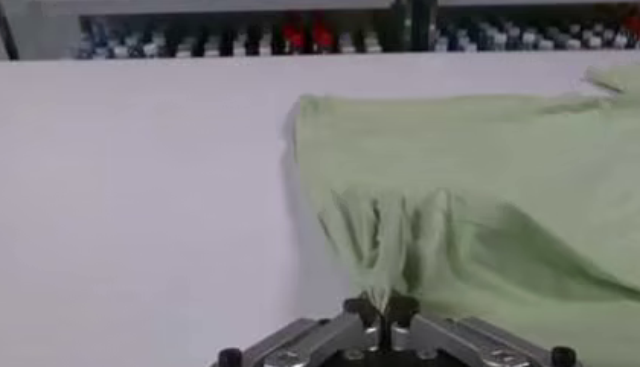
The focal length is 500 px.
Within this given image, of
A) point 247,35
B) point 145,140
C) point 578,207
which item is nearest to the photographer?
point 578,207

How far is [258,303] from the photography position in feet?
0.96

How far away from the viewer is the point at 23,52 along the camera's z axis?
1.25 meters

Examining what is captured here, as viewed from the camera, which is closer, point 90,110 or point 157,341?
point 157,341

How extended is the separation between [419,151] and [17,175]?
32.8cm

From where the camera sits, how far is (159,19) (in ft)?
4.94

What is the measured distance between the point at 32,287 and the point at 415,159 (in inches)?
11.20

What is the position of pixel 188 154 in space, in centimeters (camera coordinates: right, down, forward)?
(-11.1, -2.5, 43.4)

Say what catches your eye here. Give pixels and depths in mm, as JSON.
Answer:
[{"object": "cloth", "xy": [578, 185], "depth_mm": 379}]

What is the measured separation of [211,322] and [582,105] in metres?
0.41

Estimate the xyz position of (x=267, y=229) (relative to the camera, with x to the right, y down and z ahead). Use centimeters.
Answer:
(-3.6, 3.1, 34.9)

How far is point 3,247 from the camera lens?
0.34m

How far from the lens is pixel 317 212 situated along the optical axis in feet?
1.17

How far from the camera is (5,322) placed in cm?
28.9

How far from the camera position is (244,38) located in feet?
4.65

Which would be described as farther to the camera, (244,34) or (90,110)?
(244,34)

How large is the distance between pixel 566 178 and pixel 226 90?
1.140 ft

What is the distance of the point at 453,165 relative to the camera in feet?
1.34
